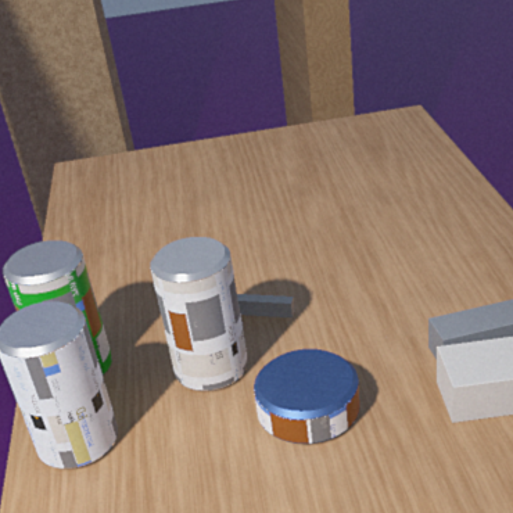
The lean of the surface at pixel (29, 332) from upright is 90 deg.
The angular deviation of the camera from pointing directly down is 59 deg.
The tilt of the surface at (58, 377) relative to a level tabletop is 90 deg.
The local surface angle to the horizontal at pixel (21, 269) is 1 deg.
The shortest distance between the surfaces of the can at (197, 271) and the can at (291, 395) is 31 mm.
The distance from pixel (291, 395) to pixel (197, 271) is 123 mm.
